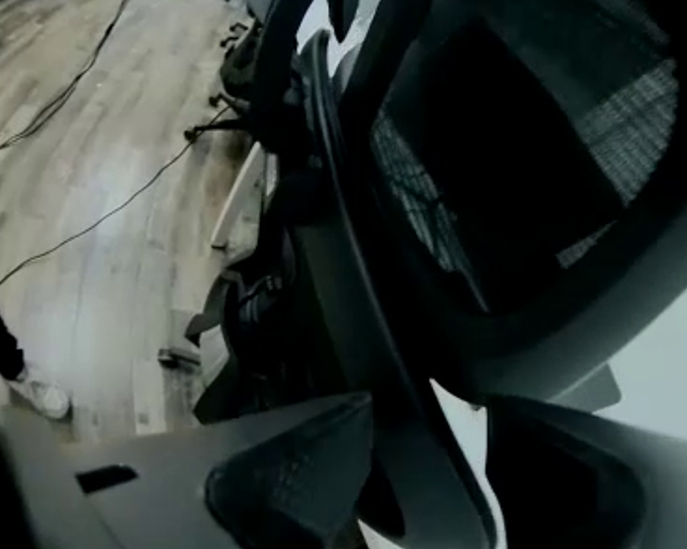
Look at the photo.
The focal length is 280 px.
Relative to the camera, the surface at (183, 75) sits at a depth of 1.49 m.
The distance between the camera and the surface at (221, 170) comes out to 1.41 m.
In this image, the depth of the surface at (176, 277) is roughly 1.05 m.
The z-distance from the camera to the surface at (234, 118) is 1.48 m.
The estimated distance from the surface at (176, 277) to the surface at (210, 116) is 1.02 m.
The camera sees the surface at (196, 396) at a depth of 0.91 m.
